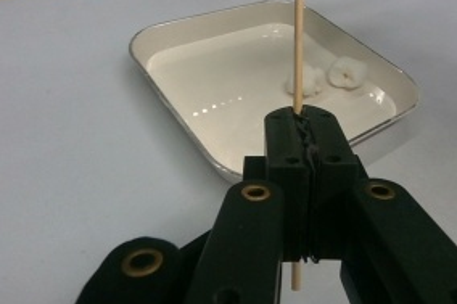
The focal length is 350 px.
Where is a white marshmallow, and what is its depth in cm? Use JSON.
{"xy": [348, 73], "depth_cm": 23.6}
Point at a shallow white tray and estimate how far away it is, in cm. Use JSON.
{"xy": [213, 57], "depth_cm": 25.4}
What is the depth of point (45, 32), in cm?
25.5
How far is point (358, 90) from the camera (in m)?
0.244
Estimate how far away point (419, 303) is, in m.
0.046
